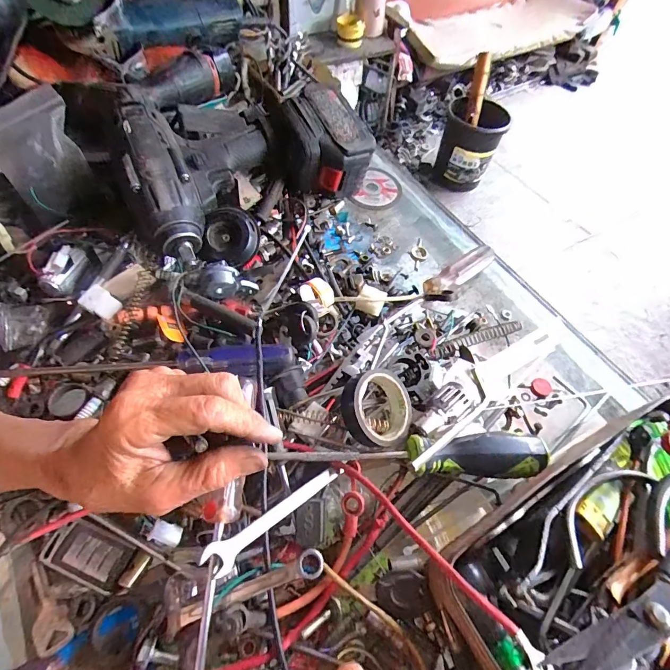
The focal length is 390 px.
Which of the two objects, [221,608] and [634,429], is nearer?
[221,608]

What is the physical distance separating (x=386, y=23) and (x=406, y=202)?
2162 mm

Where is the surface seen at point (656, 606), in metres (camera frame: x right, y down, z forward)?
(0.172, 0.145, 0.208)

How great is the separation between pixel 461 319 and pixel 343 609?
269 mm

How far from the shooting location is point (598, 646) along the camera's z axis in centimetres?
20.1

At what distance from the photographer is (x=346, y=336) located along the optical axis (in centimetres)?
38.0

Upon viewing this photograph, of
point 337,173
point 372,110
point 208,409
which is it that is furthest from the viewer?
point 372,110

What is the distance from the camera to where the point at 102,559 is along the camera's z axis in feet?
0.868

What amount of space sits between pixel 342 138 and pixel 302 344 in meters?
0.245

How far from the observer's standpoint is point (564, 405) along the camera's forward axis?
34.8cm

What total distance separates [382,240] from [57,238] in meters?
0.340

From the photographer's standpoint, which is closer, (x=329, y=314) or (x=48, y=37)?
(x=329, y=314)

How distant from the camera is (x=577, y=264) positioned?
193.8 centimetres

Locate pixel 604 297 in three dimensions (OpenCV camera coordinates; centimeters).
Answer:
(127.3, -17.7, 183.4)

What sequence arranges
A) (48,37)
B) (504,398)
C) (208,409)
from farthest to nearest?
(48,37) > (504,398) > (208,409)

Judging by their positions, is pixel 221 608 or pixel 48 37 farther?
pixel 48 37

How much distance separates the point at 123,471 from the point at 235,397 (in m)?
0.068

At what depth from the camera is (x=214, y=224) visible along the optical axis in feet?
1.343

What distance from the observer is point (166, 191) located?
369 mm

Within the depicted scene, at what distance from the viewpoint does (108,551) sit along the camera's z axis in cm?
26.6

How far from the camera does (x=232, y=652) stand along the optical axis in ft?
0.805

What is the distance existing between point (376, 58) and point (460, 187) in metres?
0.767

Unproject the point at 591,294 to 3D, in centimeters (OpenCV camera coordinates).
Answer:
(122.6, -19.2, 186.1)
